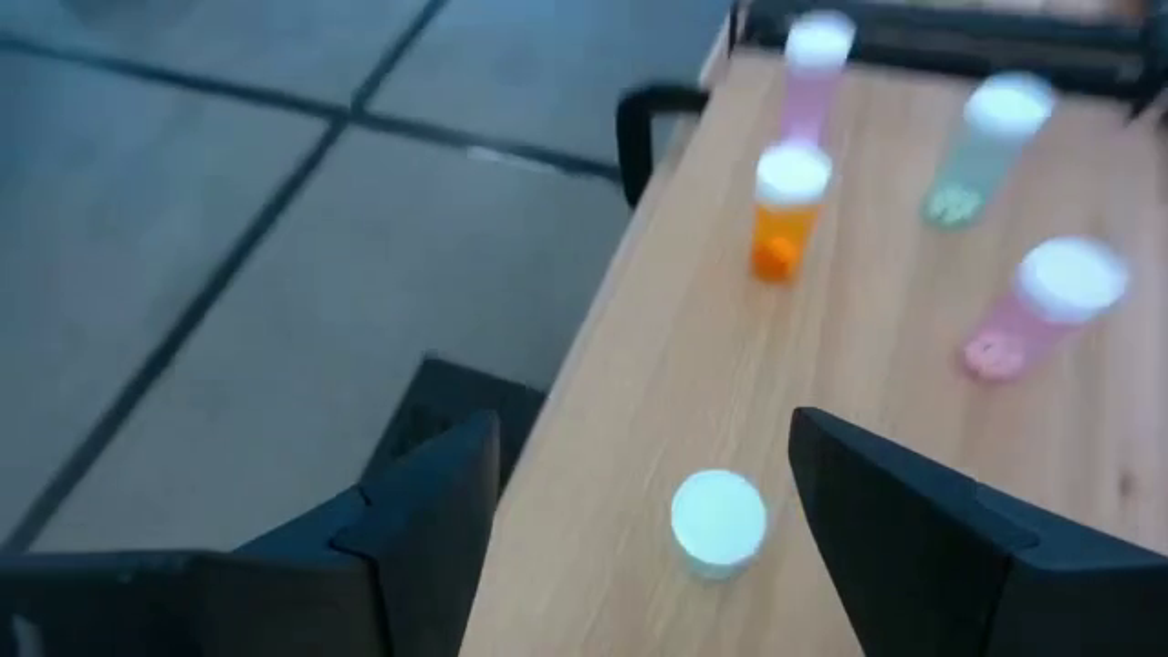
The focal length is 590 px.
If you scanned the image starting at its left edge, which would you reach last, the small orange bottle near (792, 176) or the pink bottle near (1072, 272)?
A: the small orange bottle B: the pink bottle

B: the pink bottle

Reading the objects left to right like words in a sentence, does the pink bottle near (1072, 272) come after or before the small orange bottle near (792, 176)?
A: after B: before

A: after

